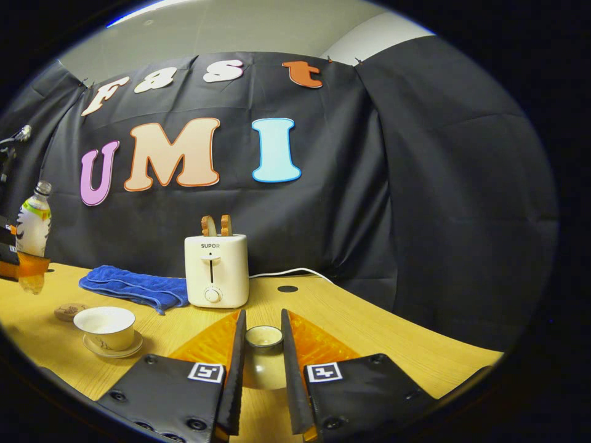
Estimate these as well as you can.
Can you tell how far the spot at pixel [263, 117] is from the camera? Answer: 735mm.
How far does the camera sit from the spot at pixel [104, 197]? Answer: About 546mm from the camera.
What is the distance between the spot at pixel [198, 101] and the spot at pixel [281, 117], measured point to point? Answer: Best guess: 392mm.
